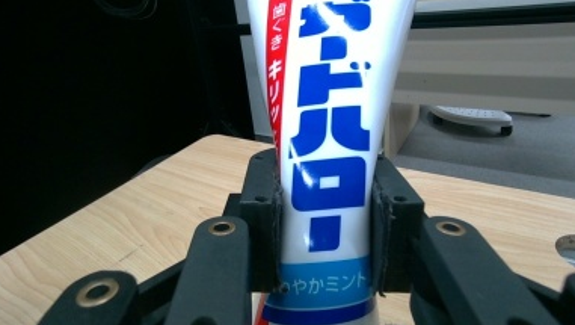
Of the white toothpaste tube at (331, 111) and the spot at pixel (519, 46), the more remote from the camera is the spot at pixel (519, 46).
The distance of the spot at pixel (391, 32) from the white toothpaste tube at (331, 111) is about 0.027 meters.
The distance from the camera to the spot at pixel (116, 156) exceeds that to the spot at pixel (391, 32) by 1.170 meters.
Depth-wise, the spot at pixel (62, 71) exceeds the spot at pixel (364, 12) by 0.960 meters.
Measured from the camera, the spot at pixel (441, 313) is 0.063 meters away.
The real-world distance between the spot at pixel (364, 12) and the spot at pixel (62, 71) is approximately 1.242 meters.
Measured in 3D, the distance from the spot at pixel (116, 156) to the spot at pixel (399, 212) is 1.364 meters.
